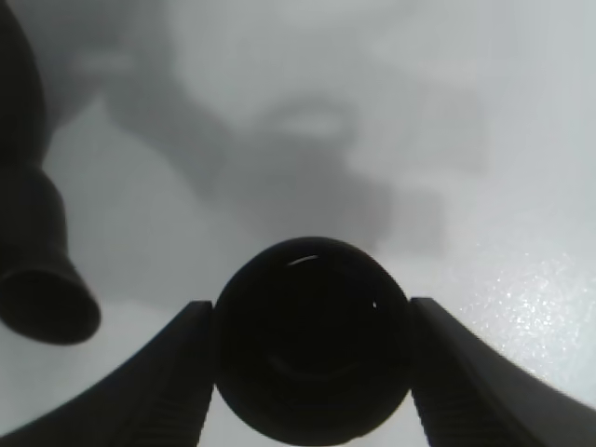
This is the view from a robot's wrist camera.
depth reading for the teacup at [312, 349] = 141 millimeters
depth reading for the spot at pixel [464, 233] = 175 millimeters
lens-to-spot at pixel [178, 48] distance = 173 millimeters
